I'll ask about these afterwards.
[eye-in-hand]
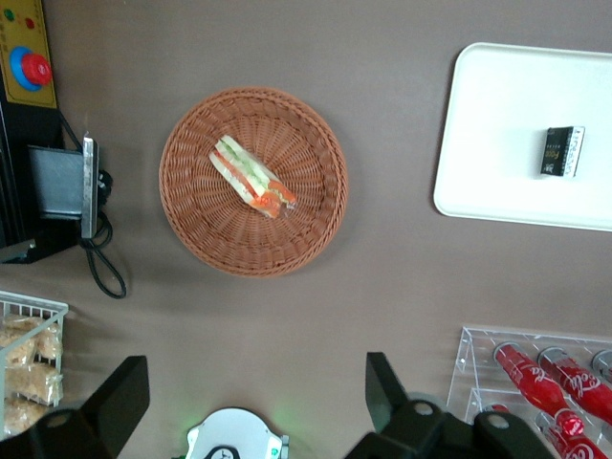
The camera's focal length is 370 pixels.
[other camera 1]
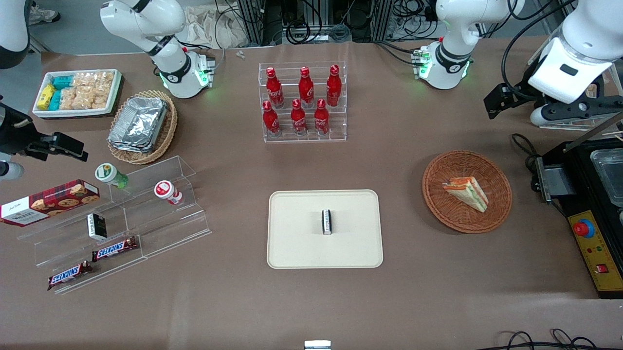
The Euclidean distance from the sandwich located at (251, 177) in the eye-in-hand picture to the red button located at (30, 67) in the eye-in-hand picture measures fourteen inches.
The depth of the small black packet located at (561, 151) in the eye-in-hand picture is twenty-two inches.
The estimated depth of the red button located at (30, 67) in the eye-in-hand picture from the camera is twenty-one inches.
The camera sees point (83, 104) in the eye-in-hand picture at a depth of twenty-four inches.
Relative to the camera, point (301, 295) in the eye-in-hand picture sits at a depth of twenty-seven inches.
